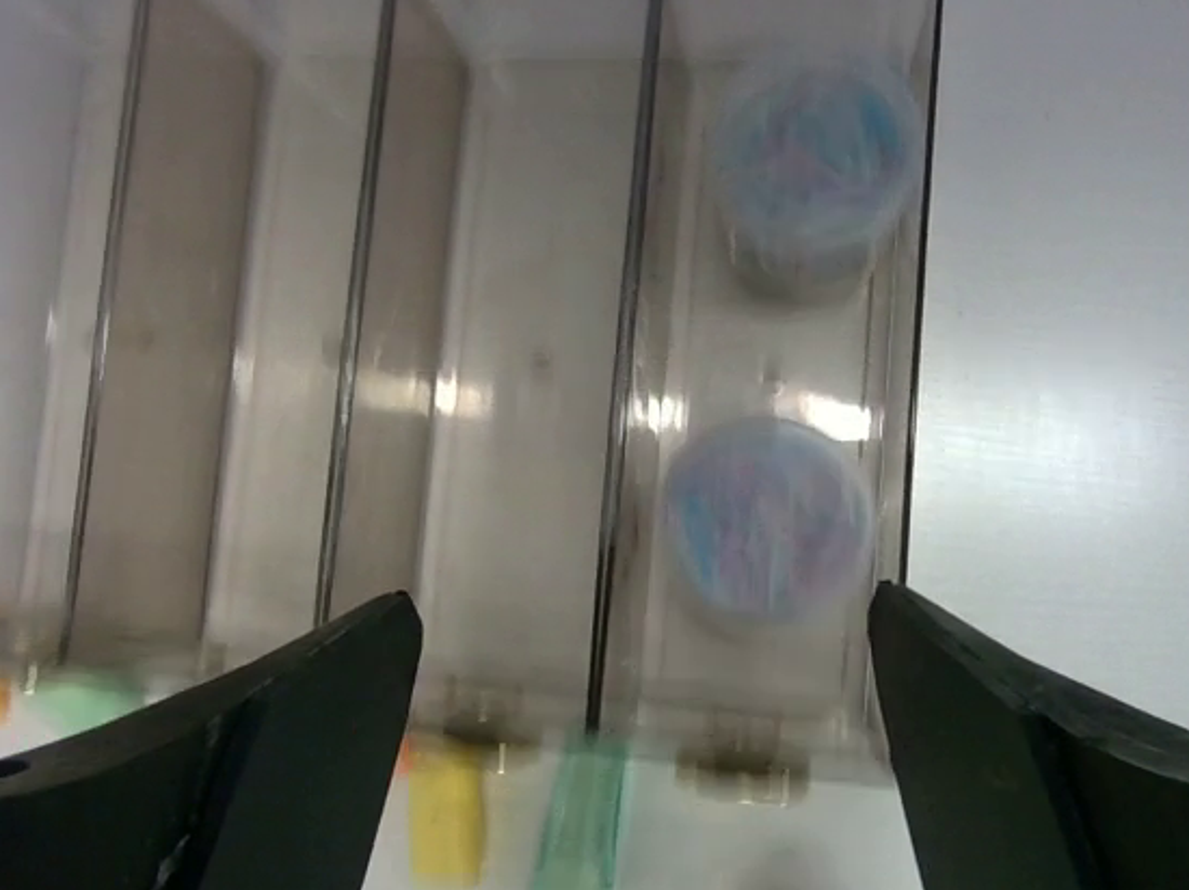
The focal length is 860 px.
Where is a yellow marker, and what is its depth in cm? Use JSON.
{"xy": [444, 778], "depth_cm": 27.7}
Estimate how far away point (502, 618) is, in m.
0.292
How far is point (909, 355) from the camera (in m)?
0.280
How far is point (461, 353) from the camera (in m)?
0.300
